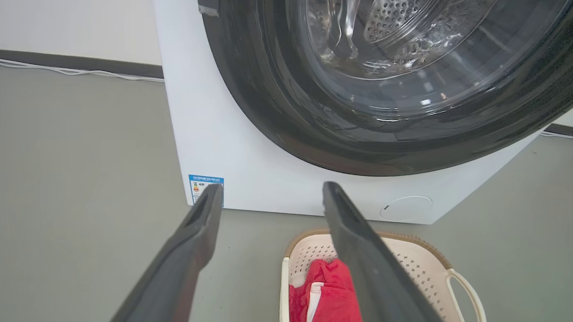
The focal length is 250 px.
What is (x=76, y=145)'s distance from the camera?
0.597 meters

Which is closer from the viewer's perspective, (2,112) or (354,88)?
(354,88)

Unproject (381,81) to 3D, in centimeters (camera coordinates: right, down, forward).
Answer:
(13.2, -11.2, 34.6)

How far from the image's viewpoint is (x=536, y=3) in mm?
265

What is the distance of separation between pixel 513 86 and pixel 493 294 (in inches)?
19.00

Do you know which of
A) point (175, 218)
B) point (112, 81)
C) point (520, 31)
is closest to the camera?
point (520, 31)

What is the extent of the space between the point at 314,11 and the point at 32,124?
79.3 cm

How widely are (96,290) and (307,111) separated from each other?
474 mm

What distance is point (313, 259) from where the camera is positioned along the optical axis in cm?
47.4

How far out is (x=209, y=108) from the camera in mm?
355

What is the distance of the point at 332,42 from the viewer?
12.28 inches

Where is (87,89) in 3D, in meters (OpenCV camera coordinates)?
(-0.621, -0.223, 0.728)

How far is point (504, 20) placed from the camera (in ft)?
0.942

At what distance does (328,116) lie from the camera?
1.160 ft

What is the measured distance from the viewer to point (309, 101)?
338 millimetres

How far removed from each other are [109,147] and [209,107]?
43.1cm

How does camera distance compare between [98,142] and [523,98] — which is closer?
[523,98]

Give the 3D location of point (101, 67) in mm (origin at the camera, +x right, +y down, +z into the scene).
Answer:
(-594, -301, 746)

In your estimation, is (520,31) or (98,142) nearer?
(520,31)

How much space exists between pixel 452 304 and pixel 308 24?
475mm

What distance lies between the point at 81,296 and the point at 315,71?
1.754 ft

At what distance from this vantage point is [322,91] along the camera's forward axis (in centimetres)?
33.5

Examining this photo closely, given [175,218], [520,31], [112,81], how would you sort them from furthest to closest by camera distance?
[112,81] > [175,218] > [520,31]
